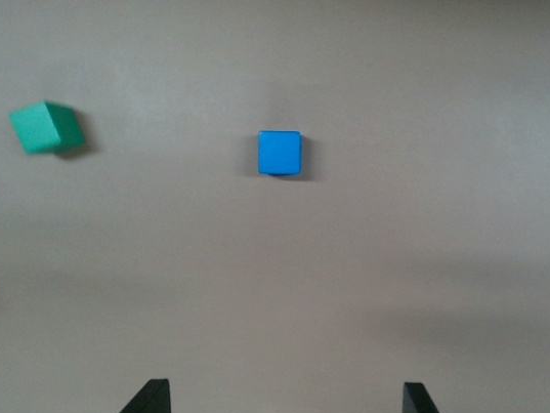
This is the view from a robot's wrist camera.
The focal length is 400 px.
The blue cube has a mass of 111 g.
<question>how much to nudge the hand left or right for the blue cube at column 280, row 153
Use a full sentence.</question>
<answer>The horizontal offset in the image from the tool tip to the blue cube at column 280, row 153 is 1.2 inches to the left.</answer>
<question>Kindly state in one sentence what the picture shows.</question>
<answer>The picture shows a green block and a blue cube on a plain grey surface, with the tips of two dark gripper fingers at the lower edge.</answer>
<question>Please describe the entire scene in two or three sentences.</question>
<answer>The photograph shows a plain, greyish surface on which a blue cube and a green block rest apart from each other. Two dark gripper fingers are visible at the bottom edge, spread apart with nothing between them. Soft shadows fall on the surface around the blocks.</answer>
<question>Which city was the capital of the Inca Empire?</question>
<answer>The capital of the Inca Empire was Cusco.</answer>
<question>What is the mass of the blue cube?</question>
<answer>111 g</answer>
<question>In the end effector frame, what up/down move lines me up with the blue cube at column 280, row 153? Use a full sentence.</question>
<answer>On the wrist cam picture, the blue cube at column 280, row 153 is away from where the fingers aim, vertically, by 5.3 inches up.</answer>
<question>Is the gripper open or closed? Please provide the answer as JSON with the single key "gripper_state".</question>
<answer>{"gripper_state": "open"}</answer>
